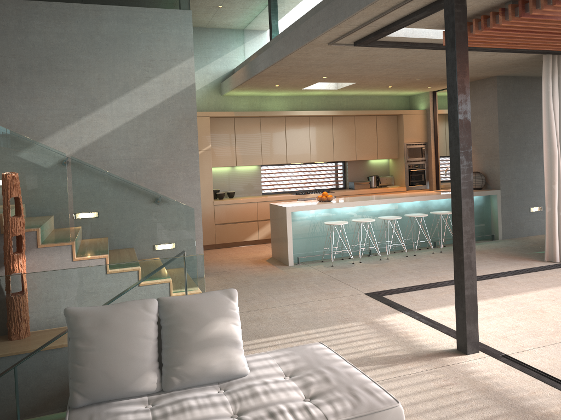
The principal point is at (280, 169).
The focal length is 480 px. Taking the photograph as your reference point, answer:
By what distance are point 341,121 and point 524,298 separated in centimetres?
560

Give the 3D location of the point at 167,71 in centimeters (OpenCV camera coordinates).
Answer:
(-156, -136, 672)

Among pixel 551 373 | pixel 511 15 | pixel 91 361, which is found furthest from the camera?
pixel 511 15

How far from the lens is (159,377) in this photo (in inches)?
104

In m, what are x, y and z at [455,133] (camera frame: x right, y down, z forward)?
(1.39, -0.28, 3.85)

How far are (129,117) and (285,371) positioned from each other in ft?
15.3

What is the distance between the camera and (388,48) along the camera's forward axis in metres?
6.06

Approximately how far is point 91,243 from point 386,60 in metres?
4.53

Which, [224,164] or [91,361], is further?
[224,164]

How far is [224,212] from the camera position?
9.09 meters

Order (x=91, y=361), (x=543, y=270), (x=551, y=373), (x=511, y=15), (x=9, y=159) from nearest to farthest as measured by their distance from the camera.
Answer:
1. (x=91, y=361)
2. (x=551, y=373)
3. (x=511, y=15)
4. (x=9, y=159)
5. (x=543, y=270)

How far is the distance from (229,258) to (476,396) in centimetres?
534

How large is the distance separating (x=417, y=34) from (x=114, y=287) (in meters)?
4.25

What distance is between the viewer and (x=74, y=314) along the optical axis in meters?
2.57

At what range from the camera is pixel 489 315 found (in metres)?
4.81

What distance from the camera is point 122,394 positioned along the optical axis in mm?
2542

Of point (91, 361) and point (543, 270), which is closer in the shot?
point (91, 361)

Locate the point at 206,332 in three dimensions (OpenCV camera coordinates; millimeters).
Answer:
(-416, 916, 2710)

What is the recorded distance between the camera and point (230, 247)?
917cm

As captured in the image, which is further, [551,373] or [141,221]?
[141,221]

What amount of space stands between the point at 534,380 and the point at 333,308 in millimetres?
2173

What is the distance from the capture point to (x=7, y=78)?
6.06 metres

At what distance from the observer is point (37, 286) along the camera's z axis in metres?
3.08
